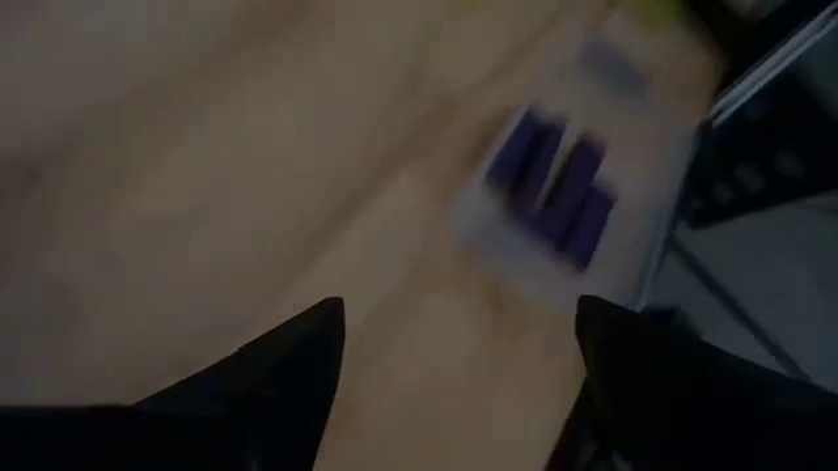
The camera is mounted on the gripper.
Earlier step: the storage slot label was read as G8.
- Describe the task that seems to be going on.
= The gripper seems to be moving over a table to handle purple block-like pieces, though the blur makes the exact task unclear.
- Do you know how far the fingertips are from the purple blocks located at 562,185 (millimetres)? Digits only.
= 260
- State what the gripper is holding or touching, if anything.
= Nothing visible
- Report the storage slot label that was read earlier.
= G8
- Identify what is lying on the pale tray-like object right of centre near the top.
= It is a small group of dark purple, block-like pieces.
